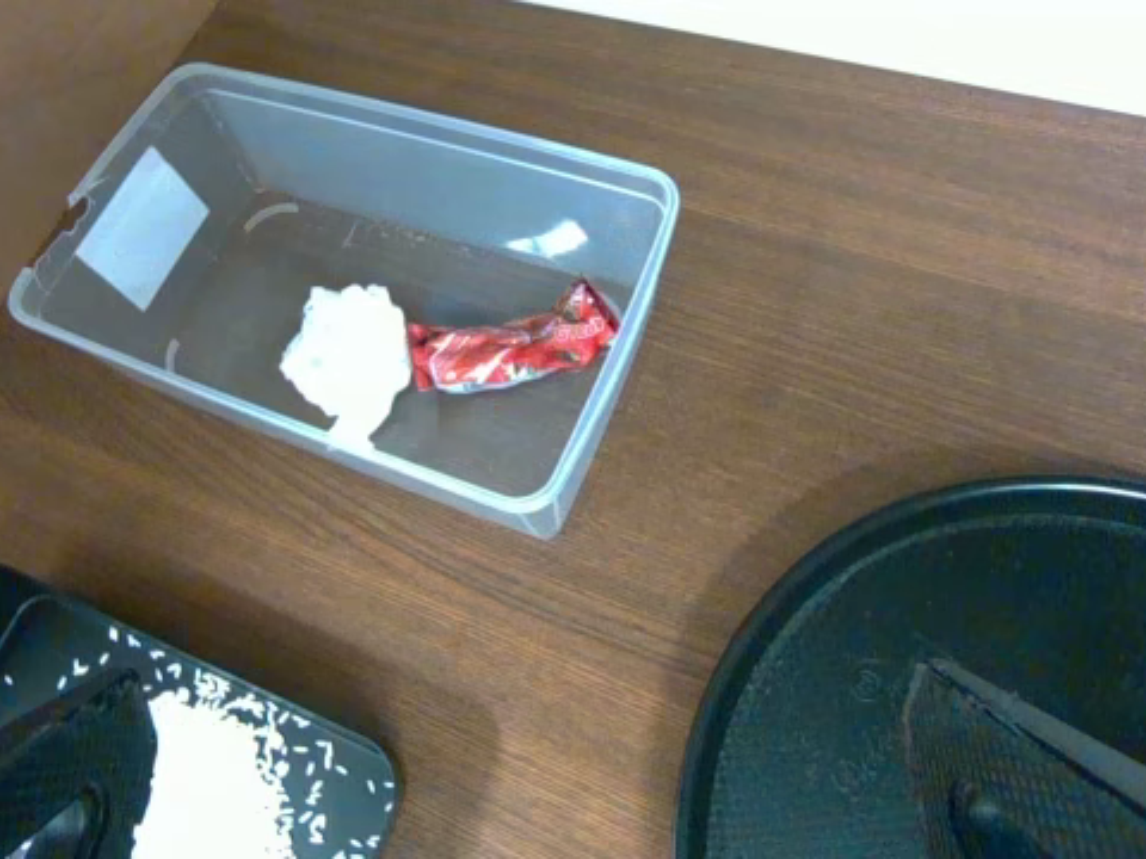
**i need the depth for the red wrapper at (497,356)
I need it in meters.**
About 0.430 m.

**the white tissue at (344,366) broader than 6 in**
nope

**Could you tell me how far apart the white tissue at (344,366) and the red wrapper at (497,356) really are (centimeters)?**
Estimated: 8.9 cm.

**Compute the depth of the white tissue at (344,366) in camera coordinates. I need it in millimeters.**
About 444 mm.

